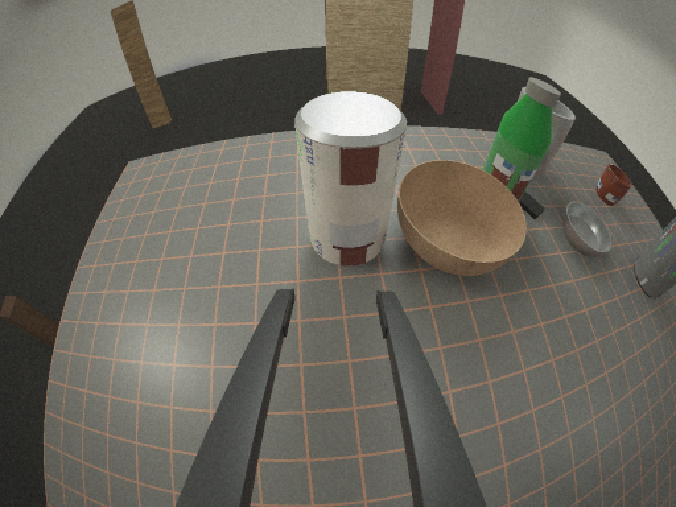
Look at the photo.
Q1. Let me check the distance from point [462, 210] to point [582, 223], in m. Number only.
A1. 0.18

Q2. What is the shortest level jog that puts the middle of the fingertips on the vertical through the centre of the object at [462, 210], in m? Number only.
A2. 0.14

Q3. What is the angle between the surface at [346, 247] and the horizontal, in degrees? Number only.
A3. 90

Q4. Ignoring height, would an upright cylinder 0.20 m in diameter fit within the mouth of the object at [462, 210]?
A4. no

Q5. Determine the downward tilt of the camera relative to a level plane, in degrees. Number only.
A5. 56

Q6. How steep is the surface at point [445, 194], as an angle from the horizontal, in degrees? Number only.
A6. 53

